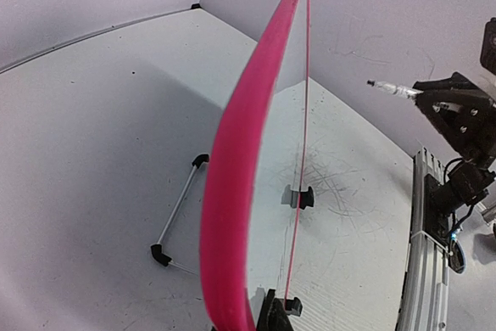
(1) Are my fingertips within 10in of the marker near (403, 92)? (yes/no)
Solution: yes
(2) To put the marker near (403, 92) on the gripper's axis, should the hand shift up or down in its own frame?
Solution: up
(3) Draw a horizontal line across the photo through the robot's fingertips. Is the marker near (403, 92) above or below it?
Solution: above
